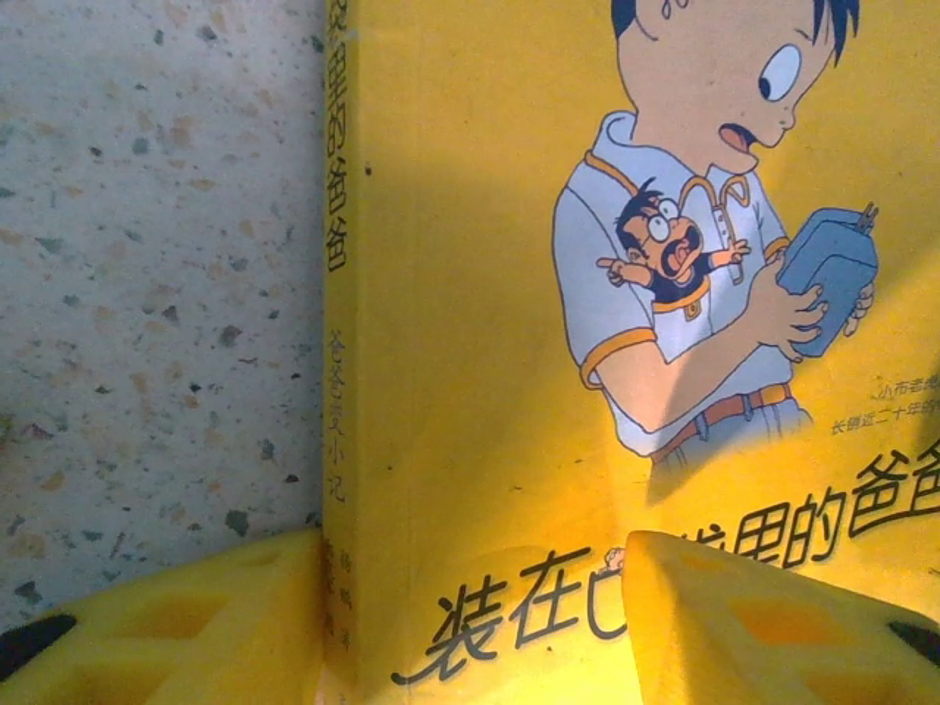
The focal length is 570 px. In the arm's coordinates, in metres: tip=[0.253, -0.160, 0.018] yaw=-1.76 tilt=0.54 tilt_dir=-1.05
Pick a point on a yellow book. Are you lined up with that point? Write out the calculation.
Yellow book: at (632, 256)
Where the gripper would land: (477, 561)
Gap right in the image ≈ 0.023 m
Gap up in the image ≈ 0.049 m
Image right, in the arm's axes = (cos(yaw), sin(yaw)) = (cos(-1.76), sin(-1.76)) = (-0.188, -0.982)
Image up, in the arm's axes = (-sin(yaw), cos(yaw)) = (0.982, -0.188)
Move = gap right · image right + gap up · image up = 0.023 · (-0.188, -0.982) + 0.049 · (0.982, -0.188) = (0.044, -0.032) m
New position = tip + move = (0.253, -0.160) + (0.044, -0.032) = (0.297, -0.192) m
Distance to move = √(0.044² + (-0.032)²) = 0.054 m
Lined up (within 0.02 m)? 0.054 ≥ 0.02, so no
